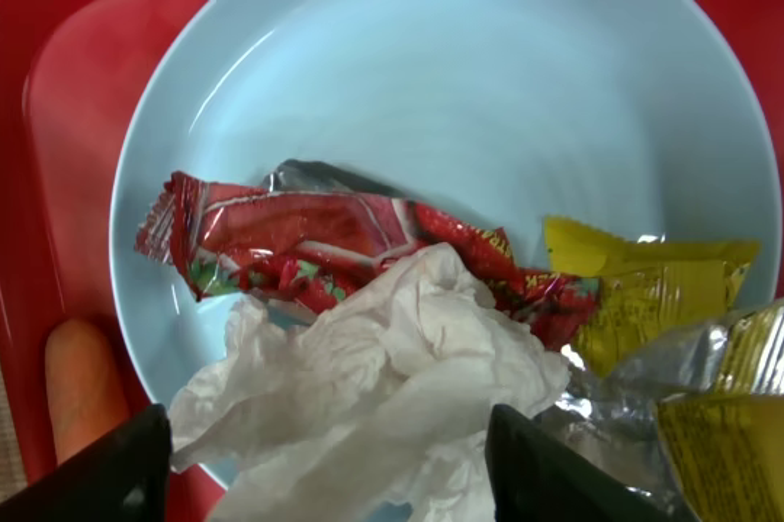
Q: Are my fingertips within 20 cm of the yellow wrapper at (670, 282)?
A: Yep.
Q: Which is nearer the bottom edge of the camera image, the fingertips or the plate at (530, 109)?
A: The fingertips.
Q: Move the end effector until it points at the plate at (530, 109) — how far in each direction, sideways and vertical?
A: Right 6 cm and up 5 cm.
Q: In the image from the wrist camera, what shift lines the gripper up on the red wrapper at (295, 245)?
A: Left 1 cm and up 2 cm.
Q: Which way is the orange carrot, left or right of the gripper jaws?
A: Left.
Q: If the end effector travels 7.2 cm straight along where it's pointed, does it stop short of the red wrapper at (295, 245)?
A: Nope.
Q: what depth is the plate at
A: 14 cm.
